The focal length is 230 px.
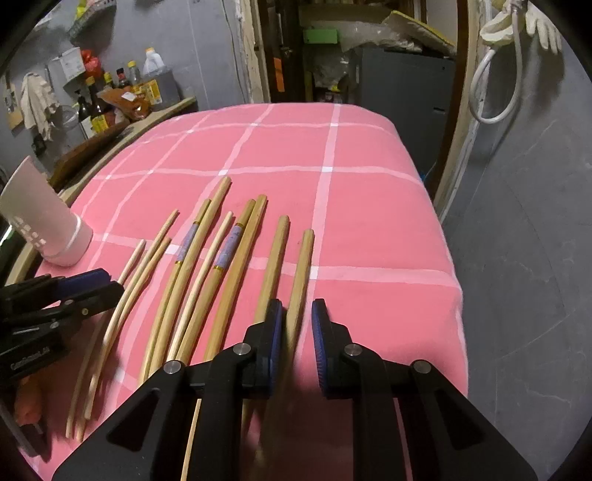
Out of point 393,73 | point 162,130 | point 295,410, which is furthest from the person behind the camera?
point 393,73

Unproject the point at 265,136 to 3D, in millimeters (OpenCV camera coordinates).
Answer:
(-34, -136, 254)

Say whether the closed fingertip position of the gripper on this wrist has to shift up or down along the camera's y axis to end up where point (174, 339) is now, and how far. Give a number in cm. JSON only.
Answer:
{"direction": "down", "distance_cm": 1.8}

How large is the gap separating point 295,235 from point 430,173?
43.48 inches

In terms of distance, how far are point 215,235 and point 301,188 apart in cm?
8.0

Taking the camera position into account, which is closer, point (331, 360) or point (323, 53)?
point (331, 360)

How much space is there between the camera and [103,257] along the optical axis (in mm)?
165

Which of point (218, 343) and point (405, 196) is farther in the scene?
point (405, 196)

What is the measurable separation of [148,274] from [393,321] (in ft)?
0.56

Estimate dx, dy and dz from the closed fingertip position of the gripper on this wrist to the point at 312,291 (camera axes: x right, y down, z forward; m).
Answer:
(0.010, -0.011, 0.004)

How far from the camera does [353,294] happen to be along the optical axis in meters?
0.13

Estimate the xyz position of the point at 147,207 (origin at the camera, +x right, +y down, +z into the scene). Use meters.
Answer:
(-0.152, -0.041, 0.198)

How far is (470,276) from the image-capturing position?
2.200ft

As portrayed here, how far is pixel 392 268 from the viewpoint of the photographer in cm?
13.5

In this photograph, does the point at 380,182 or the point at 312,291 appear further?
the point at 380,182

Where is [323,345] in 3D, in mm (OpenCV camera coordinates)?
(11, 38, 81)

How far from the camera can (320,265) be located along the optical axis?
0.469 feet

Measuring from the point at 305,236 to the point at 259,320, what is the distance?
0.214ft

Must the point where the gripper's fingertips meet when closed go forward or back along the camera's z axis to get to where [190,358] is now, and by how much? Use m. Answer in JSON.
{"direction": "back", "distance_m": 0.020}

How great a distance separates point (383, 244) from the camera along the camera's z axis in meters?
0.15

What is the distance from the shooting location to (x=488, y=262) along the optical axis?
1.850 ft

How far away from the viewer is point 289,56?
3.293 feet

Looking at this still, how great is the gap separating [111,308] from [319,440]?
0.551ft

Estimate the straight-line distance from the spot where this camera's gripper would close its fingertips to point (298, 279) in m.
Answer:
0.02

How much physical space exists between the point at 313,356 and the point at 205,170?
0.695 ft

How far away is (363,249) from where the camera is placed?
0.15m

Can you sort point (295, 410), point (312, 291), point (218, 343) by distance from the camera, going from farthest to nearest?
point (312, 291) → point (218, 343) → point (295, 410)
